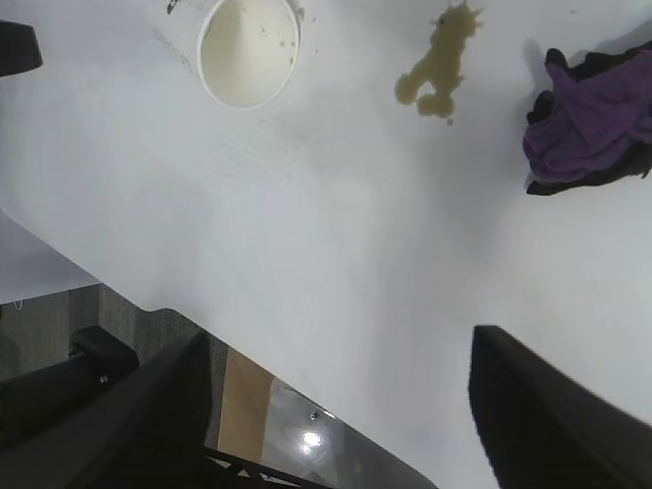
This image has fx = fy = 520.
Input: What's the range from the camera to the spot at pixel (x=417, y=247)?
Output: 35.9 cm.
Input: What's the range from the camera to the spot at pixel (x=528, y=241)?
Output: 31.4 cm.
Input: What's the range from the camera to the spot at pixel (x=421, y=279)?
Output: 36.0 cm.
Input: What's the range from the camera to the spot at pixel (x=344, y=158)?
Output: 38.6 cm.
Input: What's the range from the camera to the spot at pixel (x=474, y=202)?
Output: 33.1 cm.
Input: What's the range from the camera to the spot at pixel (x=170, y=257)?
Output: 52.6 cm.
